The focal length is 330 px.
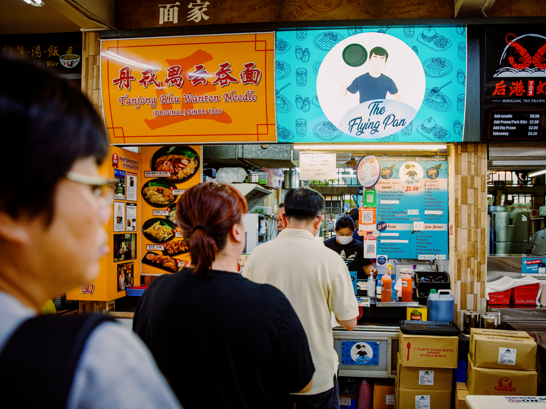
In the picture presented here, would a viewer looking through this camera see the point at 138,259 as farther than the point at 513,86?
Yes

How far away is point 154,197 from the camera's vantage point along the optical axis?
4.09m

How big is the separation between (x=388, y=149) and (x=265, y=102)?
2953mm

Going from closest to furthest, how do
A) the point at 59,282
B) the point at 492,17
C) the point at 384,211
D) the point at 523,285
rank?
1. the point at 59,282
2. the point at 492,17
3. the point at 523,285
4. the point at 384,211

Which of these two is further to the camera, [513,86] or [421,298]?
[421,298]

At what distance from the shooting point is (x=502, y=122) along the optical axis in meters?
3.22

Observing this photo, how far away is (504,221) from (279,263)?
8231mm

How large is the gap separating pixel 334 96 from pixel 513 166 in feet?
6.79

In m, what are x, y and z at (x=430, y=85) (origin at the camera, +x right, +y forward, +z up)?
(1.54, 3.27, 1.17)

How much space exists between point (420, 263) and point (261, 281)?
14.2 ft

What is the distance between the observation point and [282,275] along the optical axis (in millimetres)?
2205

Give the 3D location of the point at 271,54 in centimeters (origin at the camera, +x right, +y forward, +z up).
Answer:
(-1, 338, 152)

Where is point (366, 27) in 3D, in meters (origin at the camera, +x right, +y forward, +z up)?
(0.92, 3.30, 1.75)

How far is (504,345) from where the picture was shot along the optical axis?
2869 millimetres

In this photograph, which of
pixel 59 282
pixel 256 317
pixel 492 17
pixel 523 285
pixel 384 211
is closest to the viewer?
pixel 59 282

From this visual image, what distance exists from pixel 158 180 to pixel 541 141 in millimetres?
4096

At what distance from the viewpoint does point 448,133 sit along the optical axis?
3266mm

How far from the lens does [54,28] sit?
3857mm

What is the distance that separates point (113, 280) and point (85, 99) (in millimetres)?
3612

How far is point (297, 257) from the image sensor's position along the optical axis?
87.4 inches

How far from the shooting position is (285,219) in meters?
3.01

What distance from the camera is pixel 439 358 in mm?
3174

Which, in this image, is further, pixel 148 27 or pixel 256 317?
pixel 148 27
